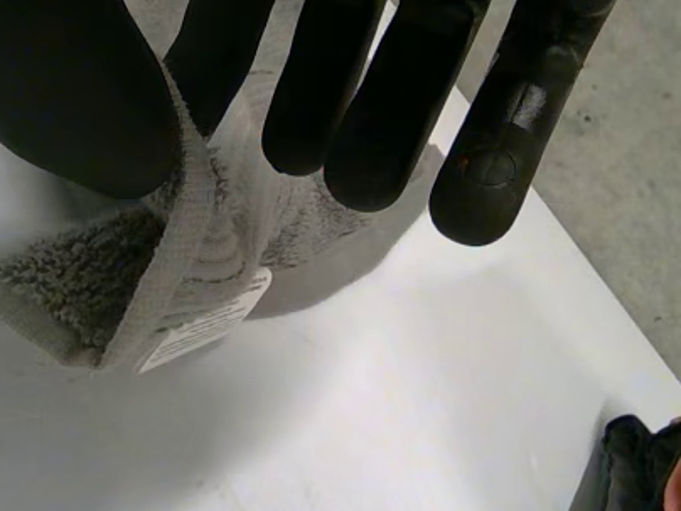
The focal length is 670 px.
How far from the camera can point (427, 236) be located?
0.395 metres

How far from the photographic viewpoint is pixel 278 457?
8.28 inches

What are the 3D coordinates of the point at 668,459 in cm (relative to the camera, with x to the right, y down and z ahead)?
(16.4, 10.3, 35.7)

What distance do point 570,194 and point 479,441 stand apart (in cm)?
41.5

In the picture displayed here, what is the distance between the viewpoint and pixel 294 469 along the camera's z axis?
21.3 cm

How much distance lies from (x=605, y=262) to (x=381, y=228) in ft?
1.241

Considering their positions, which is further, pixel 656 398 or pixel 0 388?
pixel 656 398

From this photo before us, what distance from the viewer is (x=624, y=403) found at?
480 millimetres

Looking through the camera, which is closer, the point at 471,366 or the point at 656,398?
the point at 471,366

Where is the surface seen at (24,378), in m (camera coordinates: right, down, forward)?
(-0.079, 0.031, 0.160)

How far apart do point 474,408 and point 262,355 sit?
0.131m

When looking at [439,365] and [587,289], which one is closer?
[439,365]

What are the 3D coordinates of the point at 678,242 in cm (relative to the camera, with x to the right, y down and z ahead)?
(30.0, -1.3, 62.5)

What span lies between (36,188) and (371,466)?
0.149 meters

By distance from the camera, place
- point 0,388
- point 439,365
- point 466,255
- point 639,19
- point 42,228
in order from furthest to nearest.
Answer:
point 639,19 → point 466,255 → point 439,365 → point 42,228 → point 0,388

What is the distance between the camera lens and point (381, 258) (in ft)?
1.109

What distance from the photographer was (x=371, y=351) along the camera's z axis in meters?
0.283

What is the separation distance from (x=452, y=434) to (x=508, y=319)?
0.455ft

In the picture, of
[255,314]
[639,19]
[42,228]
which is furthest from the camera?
[639,19]

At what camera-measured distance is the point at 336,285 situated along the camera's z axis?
29.3 cm

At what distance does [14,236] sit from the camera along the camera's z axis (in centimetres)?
18.1

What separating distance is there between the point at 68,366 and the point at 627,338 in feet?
1.756

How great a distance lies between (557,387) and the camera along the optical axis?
0.408 metres
